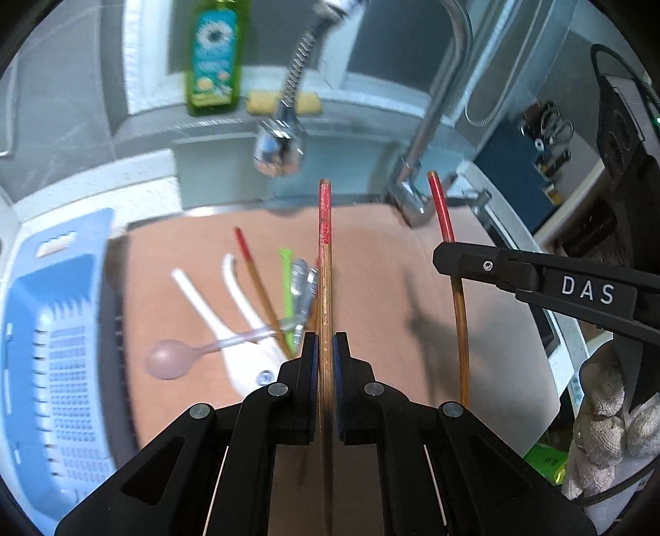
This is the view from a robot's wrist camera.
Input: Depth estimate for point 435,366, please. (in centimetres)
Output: It's roughly 23 cm from the lens.
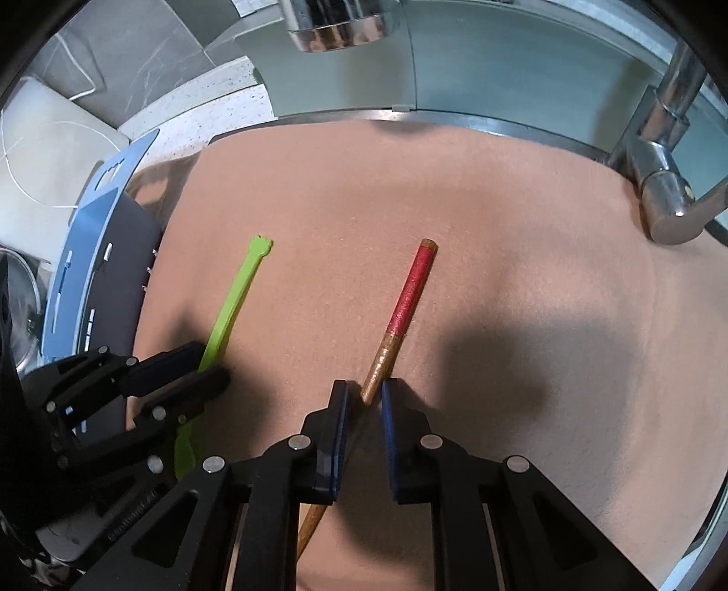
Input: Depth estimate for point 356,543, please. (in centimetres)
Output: It's roughly 11 cm from the lens.
